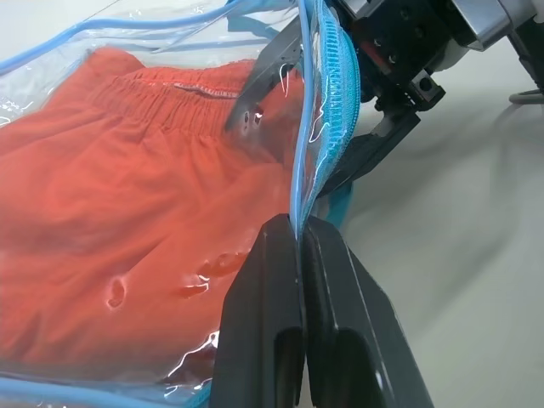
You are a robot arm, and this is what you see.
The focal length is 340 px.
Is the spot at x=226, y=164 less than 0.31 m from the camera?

Yes.

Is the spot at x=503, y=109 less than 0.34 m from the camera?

Yes.

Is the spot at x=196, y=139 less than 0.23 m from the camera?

Yes.

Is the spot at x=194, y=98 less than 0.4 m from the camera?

Yes.

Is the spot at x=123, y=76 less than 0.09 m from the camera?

No.

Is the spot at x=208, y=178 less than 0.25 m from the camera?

Yes.

